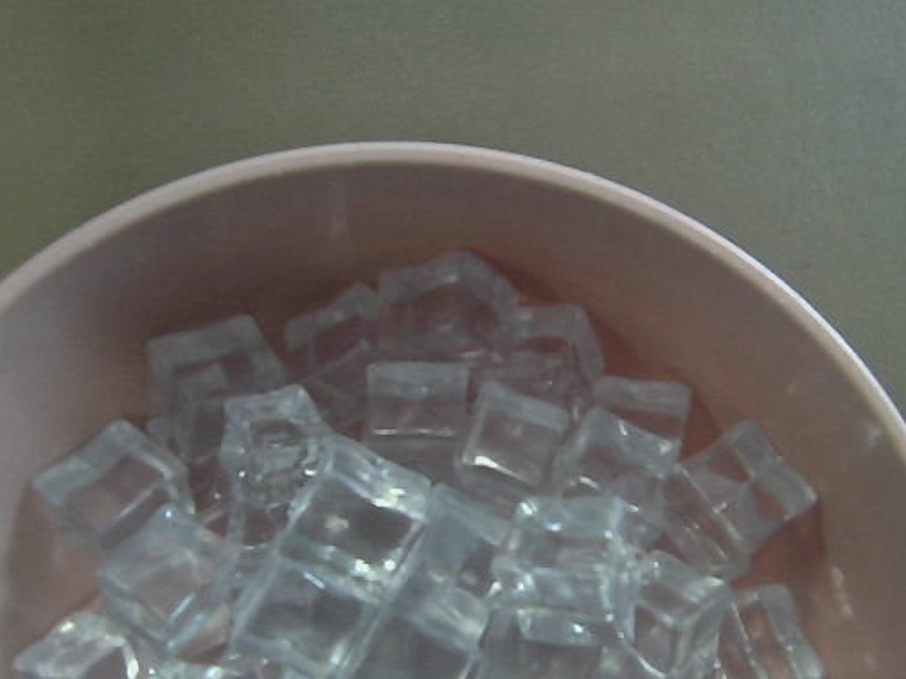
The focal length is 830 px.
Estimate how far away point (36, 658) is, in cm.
18.1
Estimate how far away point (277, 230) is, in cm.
15.3
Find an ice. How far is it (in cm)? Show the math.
Pixel: (106, 489)
Edges: (56, 523), (169, 454)
Size in pixels = √((169 − 56)² + (523 − 454)²) = 132 px
True size ≈ 2.7 cm
Depth = focal length × true size / size in pixels = 830 × 2.7 / 132 = 17.0 cm
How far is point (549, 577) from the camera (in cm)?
17.1
